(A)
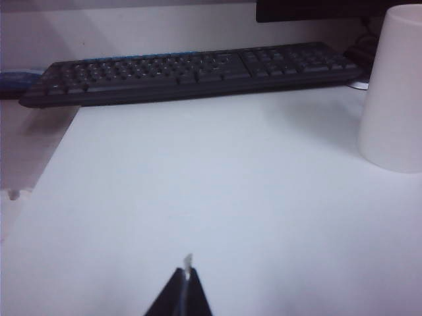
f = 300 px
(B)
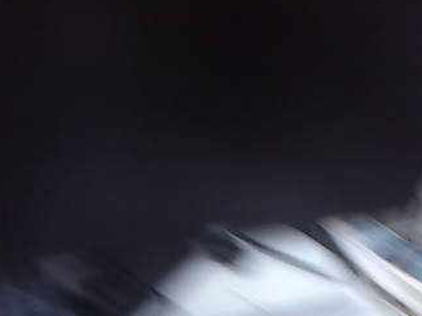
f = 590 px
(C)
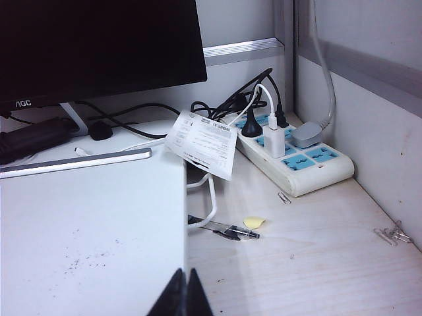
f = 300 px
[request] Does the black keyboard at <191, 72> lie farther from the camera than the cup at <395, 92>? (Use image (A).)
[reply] Yes
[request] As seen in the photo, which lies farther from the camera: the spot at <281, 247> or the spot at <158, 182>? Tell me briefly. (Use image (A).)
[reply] The spot at <158, 182> lies farther out.
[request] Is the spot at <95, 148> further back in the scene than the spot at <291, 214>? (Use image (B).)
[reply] No
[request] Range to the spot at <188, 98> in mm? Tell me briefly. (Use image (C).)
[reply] Approximately 625 mm.
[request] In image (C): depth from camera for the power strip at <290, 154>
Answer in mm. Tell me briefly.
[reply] I'd estimate 434 mm.
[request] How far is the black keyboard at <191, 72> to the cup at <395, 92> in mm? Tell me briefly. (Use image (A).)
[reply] roughly 253 mm
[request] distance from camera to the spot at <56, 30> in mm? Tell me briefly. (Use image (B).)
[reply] About 359 mm.
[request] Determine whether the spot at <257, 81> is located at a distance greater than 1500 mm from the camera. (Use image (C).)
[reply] No
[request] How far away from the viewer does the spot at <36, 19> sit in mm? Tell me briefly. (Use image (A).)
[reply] The depth is 531 mm.
